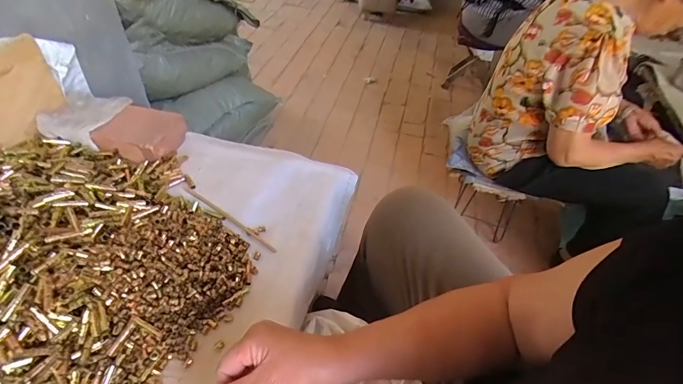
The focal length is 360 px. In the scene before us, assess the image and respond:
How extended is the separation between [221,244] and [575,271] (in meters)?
0.439

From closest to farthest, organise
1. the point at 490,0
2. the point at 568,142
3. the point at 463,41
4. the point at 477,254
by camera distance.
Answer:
the point at 477,254
the point at 568,142
the point at 490,0
the point at 463,41

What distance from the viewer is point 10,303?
1.260ft

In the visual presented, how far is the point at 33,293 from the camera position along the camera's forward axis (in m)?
0.401

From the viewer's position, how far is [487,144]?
3.369 feet

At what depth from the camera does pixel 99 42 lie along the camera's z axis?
0.753 metres

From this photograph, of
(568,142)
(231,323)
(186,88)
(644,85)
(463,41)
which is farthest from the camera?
(463,41)

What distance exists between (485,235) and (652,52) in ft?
2.668

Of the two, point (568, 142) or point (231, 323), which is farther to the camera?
point (568, 142)

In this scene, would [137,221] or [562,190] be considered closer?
[137,221]

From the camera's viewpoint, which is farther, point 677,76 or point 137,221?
point 677,76

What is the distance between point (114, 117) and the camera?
2.202 feet

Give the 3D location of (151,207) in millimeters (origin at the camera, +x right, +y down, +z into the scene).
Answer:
(-293, 23, 558)

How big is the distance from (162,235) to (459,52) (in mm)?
2332

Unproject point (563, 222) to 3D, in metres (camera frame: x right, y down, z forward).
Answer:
(0.752, 0.102, 1.223)

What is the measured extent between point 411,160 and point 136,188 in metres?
1.308

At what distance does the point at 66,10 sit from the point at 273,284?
639 mm

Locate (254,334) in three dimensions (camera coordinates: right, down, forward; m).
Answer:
(-0.081, 0.132, 0.335)

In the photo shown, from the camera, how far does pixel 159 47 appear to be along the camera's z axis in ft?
2.998

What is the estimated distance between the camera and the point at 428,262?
56.1cm

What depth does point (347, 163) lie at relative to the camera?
1.676 meters

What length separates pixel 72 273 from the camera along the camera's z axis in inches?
16.85

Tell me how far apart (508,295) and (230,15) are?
1081 millimetres
